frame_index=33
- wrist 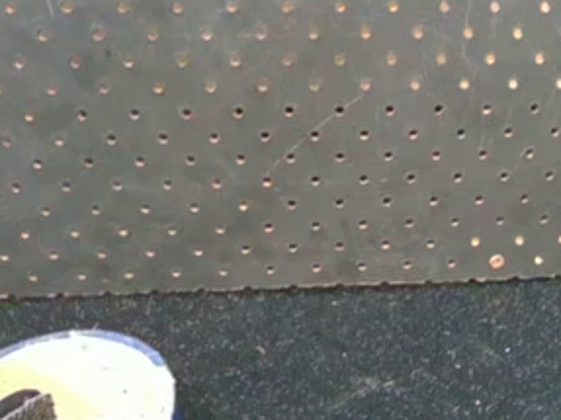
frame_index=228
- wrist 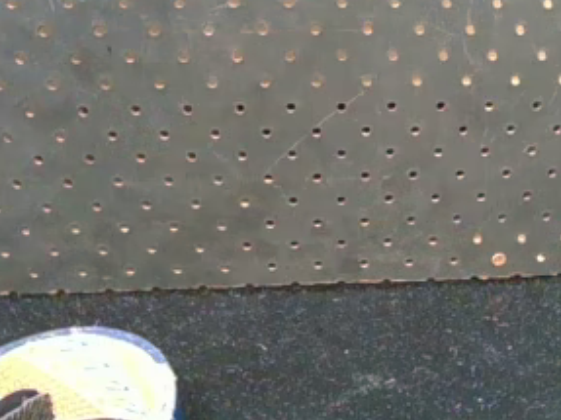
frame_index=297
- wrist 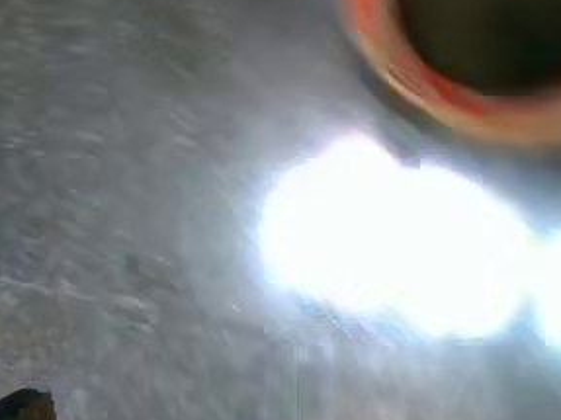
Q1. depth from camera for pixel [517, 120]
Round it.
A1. 7 inches

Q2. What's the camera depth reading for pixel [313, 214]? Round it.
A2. 9 inches

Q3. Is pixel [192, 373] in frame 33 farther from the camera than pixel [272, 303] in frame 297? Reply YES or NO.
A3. YES

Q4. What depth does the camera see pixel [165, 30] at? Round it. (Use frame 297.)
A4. 9 inches

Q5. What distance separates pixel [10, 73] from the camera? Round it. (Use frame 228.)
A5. 13 inches

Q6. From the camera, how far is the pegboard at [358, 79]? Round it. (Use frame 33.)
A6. 13 inches

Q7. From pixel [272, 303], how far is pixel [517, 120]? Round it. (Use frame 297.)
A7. 4 inches

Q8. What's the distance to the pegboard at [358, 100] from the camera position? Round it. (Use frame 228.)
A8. 13 inches

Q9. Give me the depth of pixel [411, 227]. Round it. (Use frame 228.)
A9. 15 inches

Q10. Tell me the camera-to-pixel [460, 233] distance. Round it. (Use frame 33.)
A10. 15 inches

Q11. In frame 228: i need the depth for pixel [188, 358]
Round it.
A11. 13 inches

